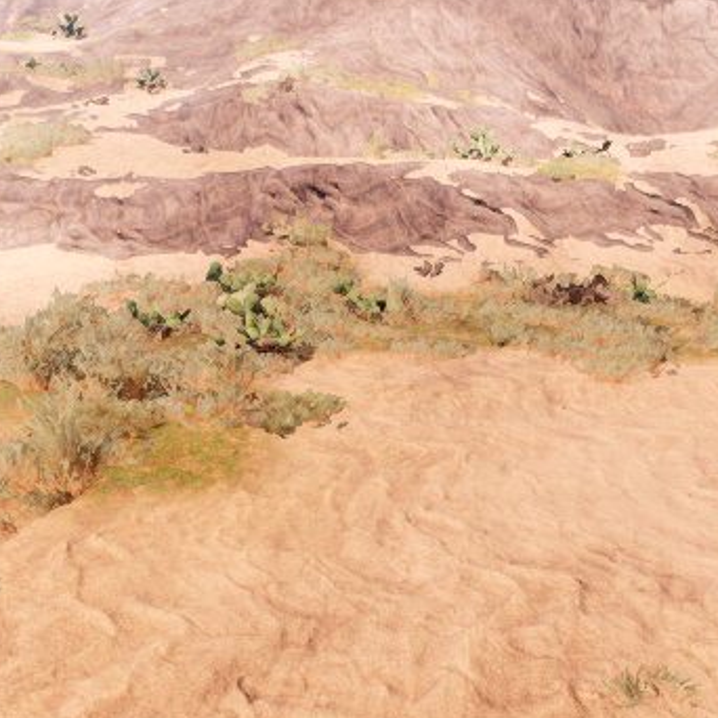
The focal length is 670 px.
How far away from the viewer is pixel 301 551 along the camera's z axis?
266cm

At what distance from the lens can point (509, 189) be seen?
11.1 meters

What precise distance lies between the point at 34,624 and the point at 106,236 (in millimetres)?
9444

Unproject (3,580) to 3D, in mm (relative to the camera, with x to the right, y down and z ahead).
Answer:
(-1308, 833, 2473)

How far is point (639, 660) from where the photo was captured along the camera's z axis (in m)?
1.93

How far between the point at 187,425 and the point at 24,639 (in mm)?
1930

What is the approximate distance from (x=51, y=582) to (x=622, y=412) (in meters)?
3.53

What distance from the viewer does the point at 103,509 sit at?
3073 millimetres

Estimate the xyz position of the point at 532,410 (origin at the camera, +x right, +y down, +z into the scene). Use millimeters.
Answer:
(1170, 370, 4440)

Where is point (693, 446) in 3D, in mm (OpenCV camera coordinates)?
(1934, 516, 3716)

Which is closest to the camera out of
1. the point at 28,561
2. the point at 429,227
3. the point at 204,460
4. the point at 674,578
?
the point at 674,578

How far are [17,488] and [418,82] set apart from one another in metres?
14.3

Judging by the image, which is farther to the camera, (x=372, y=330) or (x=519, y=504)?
(x=372, y=330)

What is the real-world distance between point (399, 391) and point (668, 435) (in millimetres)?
1818

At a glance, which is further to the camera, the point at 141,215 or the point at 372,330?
the point at 141,215

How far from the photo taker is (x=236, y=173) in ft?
38.0

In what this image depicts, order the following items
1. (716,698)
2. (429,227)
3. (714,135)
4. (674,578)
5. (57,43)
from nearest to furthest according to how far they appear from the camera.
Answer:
(716,698) < (674,578) < (429,227) < (714,135) < (57,43)

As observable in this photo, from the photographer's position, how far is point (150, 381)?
498 cm

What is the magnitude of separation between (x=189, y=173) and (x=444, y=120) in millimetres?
5260

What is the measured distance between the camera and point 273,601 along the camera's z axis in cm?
233

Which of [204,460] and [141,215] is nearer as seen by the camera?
[204,460]

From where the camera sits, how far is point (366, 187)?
437 inches

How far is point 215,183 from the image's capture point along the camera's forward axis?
11.4 meters
